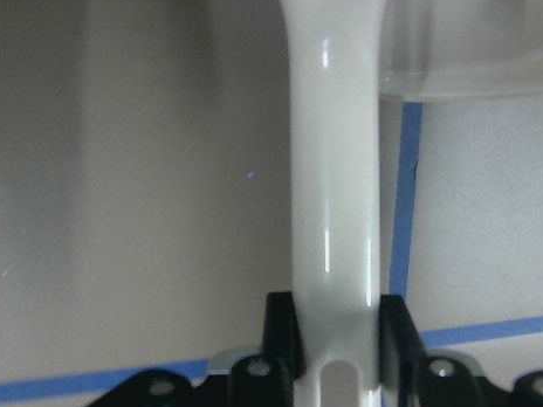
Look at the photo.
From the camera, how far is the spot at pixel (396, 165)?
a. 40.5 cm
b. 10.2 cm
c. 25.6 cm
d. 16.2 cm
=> c.
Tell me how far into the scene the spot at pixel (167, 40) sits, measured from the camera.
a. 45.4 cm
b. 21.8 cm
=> b.
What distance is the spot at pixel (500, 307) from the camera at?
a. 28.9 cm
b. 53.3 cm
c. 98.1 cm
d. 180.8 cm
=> a.
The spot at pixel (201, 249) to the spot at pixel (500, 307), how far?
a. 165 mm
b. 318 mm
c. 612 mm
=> a.
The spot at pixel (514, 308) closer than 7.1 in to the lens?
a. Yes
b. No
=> b.
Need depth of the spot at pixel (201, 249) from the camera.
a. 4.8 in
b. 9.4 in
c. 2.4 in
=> b.
